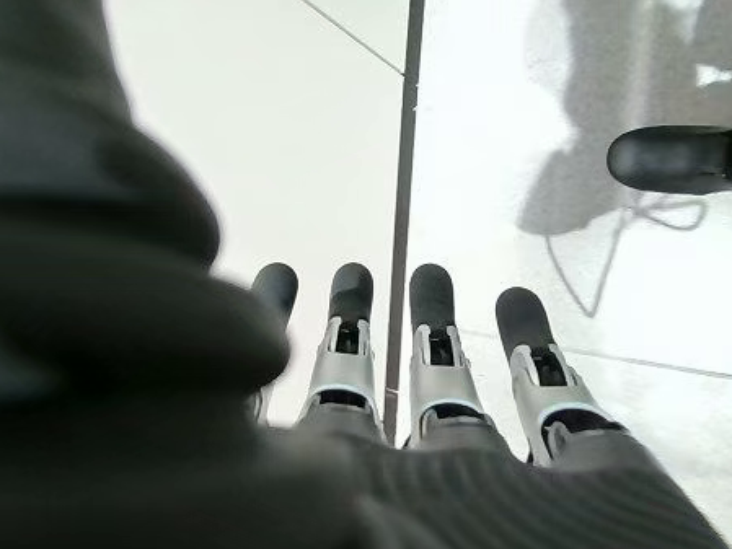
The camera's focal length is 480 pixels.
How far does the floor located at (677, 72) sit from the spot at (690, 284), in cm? 23 centimeters
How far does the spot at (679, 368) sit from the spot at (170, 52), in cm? 56 centimeters
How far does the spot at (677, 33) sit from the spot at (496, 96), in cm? 19 centimeters
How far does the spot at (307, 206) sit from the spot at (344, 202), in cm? 7 centimeters
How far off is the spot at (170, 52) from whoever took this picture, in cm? 28 centimeters
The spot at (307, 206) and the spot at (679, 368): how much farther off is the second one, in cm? 10 centimeters
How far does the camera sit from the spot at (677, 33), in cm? 53 centimeters
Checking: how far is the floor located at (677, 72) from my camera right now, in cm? 53 centimeters
